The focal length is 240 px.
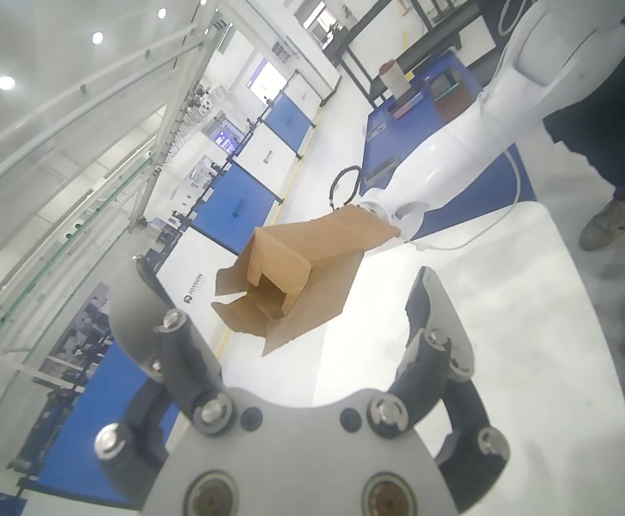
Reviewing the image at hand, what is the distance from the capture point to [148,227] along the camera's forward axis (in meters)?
5.08

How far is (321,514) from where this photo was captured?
0.04m

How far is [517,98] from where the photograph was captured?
262 millimetres

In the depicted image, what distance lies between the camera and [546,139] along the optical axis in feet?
3.98

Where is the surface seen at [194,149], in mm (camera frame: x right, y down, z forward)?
(-2593, -2565, 5446)

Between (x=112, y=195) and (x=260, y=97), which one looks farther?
(x=260, y=97)

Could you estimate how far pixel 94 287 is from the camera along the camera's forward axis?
4.62m

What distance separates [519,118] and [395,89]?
2.848 feet

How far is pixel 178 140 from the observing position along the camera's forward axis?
5.51m

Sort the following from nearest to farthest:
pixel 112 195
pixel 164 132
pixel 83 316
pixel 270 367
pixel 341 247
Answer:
pixel 341 247, pixel 270 367, pixel 83 316, pixel 112 195, pixel 164 132

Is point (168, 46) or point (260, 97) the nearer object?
point (168, 46)

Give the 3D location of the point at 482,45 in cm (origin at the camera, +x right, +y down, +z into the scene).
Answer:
(196.0, -232.3, 230.3)

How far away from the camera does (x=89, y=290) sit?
4.55 m

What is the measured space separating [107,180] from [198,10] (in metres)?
4.31

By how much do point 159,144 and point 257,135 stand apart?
2769 millimetres

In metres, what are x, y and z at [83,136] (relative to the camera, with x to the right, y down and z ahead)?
(-4.068, -2.233, 4.000)

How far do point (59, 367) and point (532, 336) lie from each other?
19.442ft

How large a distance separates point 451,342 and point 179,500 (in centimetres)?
9.1

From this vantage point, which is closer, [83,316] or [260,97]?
[83,316]

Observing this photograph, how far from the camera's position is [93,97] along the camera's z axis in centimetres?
369.1

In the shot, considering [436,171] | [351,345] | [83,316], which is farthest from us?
[83,316]

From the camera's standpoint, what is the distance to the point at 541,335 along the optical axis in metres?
0.36

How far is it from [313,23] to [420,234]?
741.9 centimetres
